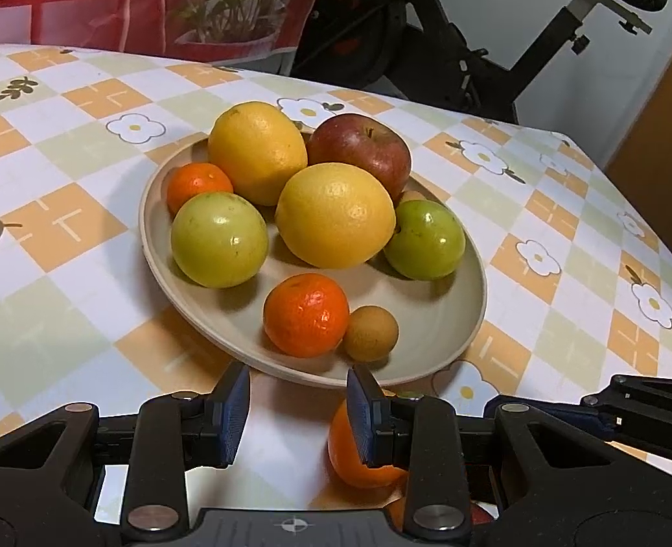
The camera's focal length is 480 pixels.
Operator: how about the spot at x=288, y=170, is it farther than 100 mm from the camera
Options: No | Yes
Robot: Yes
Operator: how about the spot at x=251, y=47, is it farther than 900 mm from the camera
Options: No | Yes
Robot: Yes
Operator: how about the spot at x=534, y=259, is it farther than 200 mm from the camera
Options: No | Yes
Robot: Yes
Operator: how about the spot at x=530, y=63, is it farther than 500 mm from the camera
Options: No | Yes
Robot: Yes
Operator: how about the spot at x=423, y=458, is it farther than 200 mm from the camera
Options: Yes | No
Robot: No
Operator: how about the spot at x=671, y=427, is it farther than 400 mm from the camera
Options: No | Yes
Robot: No
